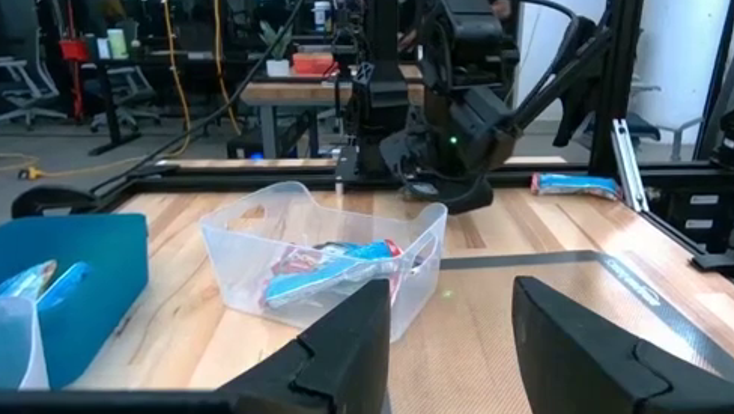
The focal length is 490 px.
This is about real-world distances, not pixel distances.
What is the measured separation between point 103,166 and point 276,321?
3.67 meters

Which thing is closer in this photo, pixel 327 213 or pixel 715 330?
pixel 715 330

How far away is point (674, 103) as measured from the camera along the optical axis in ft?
9.73

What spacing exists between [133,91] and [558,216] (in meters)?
4.13

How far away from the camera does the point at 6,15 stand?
4.18 metres

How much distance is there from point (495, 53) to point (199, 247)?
396 millimetres

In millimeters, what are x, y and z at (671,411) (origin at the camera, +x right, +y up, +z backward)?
(33, -22, -50)

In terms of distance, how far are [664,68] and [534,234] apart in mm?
3206

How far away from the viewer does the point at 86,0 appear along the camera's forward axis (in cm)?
394.8

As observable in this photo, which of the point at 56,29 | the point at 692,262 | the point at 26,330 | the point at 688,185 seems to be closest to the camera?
the point at 26,330

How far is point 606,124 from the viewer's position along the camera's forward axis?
0.71m

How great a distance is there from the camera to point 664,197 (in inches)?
28.71

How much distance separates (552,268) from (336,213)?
27.1 cm

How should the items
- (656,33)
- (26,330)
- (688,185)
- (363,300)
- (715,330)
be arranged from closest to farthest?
1. (363,300)
2. (26,330)
3. (715,330)
4. (688,185)
5. (656,33)

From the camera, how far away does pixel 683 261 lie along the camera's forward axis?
0.50 m

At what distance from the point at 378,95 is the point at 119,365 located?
0.45 m

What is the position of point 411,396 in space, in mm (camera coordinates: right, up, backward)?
(31, -132, -334)

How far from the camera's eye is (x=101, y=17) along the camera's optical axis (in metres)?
3.97

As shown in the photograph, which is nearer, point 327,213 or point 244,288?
point 244,288

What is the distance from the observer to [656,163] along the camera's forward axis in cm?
73.6

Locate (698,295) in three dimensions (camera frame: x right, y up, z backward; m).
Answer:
(0.318, -0.085, -0.436)

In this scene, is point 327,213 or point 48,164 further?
point 48,164

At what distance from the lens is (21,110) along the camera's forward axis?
4417 mm
